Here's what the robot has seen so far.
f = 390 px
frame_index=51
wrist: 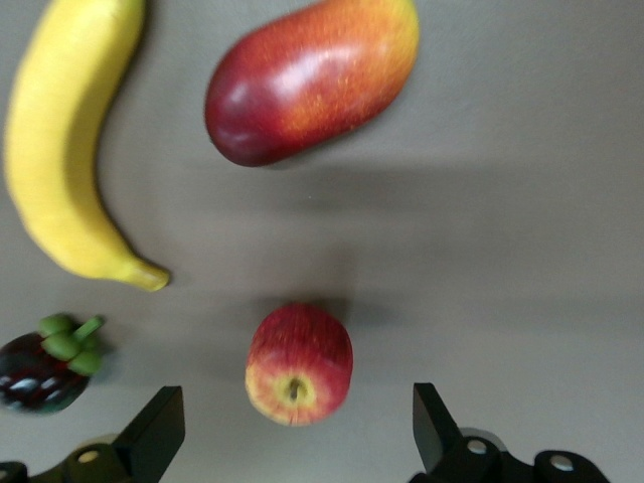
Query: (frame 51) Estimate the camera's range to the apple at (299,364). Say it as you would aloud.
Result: Nine inches
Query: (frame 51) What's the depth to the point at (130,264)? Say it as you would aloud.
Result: Ten inches
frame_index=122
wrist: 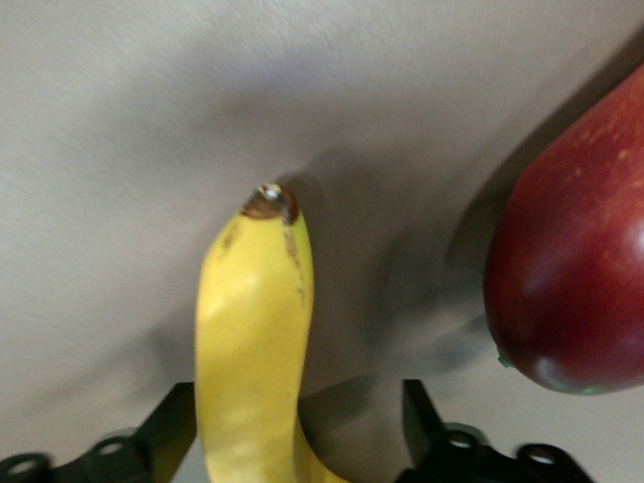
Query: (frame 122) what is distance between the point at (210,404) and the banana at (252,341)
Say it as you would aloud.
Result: One inch
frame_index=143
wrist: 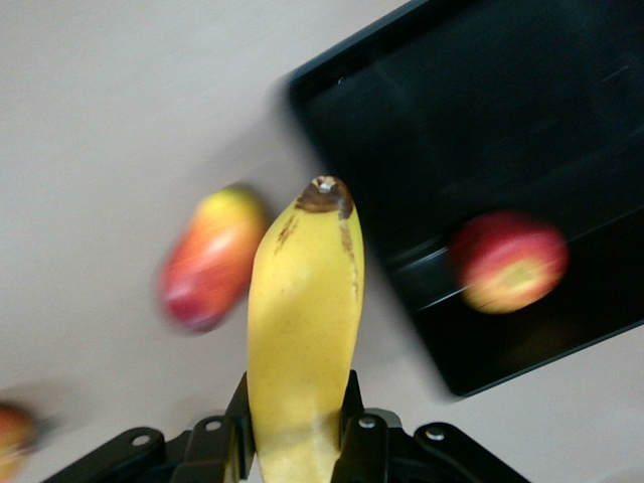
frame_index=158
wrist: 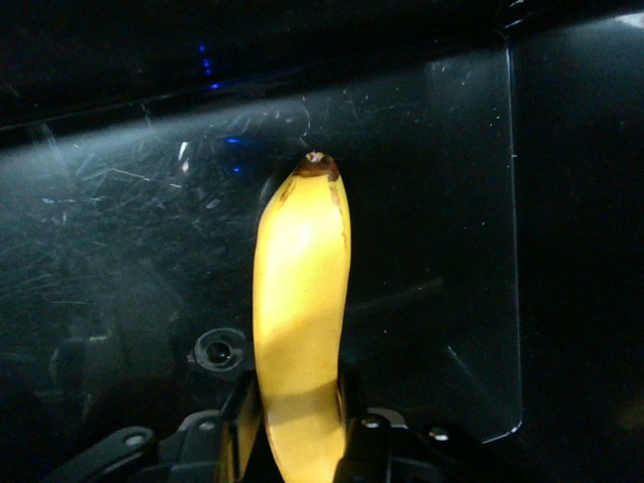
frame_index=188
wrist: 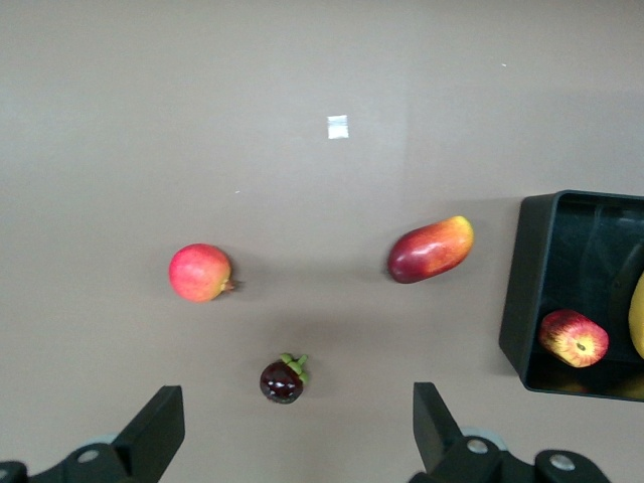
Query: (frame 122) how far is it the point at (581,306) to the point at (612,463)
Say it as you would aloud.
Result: Six inches
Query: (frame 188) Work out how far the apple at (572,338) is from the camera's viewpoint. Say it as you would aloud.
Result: Nineteen inches
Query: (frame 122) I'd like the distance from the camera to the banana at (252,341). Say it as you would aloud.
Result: Four inches
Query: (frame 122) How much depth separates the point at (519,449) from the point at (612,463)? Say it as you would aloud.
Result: Three inches
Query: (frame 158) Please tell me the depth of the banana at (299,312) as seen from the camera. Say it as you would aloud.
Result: Five inches
